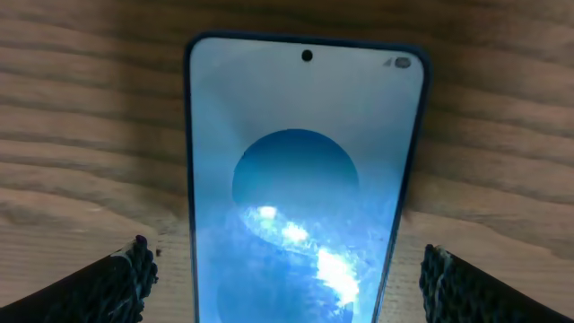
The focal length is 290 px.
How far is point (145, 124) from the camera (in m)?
0.102
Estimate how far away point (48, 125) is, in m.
0.103
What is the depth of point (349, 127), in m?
0.093
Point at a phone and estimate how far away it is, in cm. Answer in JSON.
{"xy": [303, 104], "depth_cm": 9.1}
